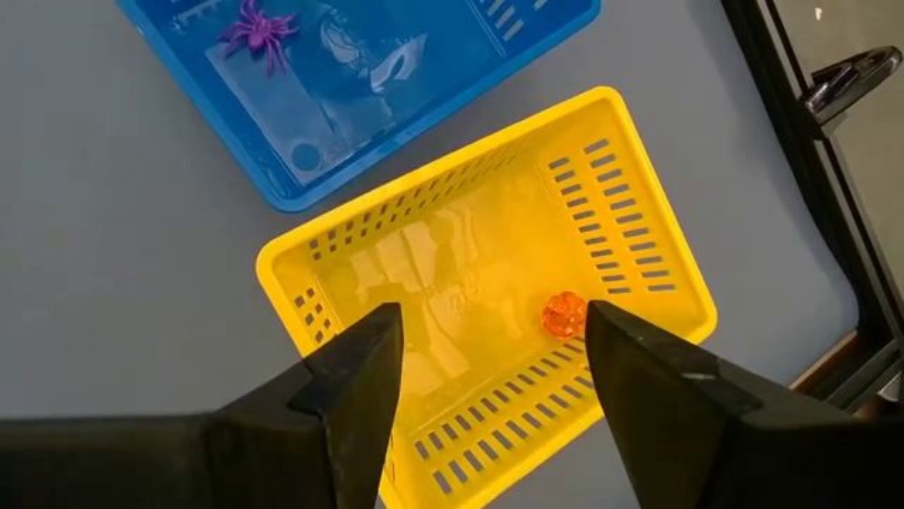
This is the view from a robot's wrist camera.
[INFO] lateral move to align with the yellow tray at x=643, y=232 (millimeters): 75 right
[INFO] the yellow tray at x=643, y=232 range from camera (millimeters): 202
